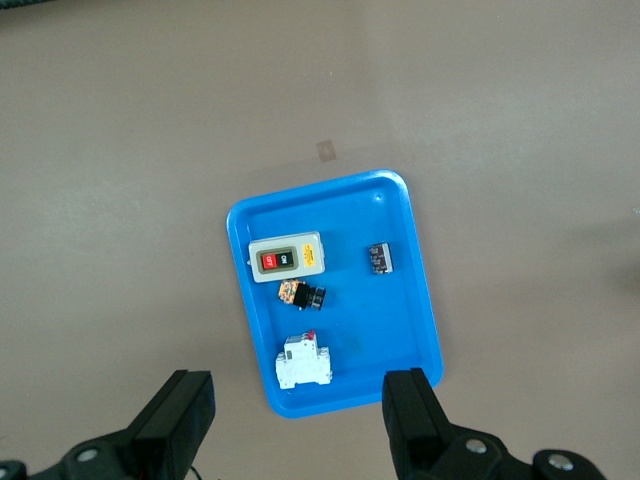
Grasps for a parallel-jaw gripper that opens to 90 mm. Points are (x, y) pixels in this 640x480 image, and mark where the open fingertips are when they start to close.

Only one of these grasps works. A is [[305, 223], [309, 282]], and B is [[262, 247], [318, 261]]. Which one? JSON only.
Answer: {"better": "A", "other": "too_narrow"}

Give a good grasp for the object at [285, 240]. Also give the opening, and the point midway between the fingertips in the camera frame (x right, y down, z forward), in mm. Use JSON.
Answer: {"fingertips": [[284, 228], [292, 282]], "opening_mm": 78, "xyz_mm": [-50, 16, 557]}

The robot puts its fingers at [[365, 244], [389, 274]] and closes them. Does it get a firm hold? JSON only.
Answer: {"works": true}

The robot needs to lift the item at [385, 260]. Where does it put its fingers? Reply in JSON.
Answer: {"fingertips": [[363, 260], [395, 254]]}

